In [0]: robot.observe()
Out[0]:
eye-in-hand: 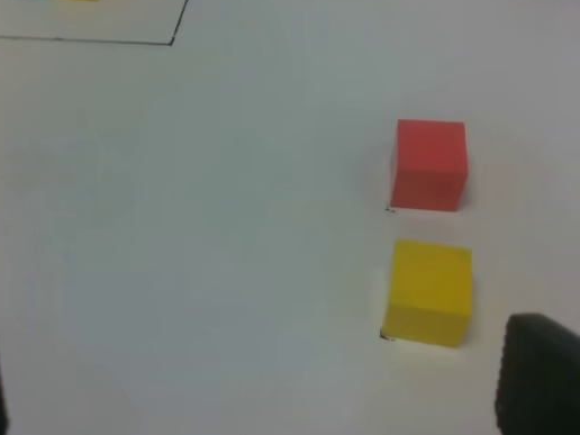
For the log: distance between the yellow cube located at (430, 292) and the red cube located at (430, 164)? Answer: approximately 8.6 cm
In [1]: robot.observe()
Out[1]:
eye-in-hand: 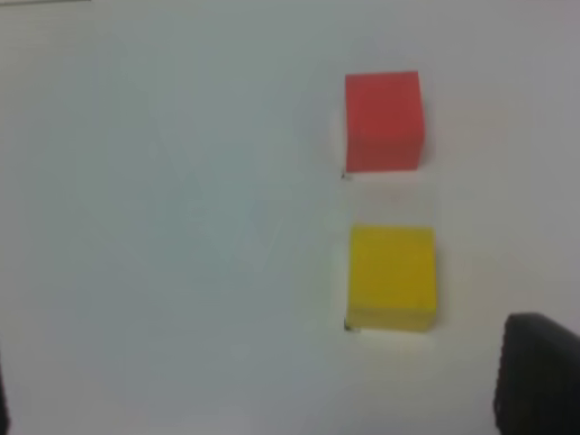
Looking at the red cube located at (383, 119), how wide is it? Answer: approximately 4.0 cm
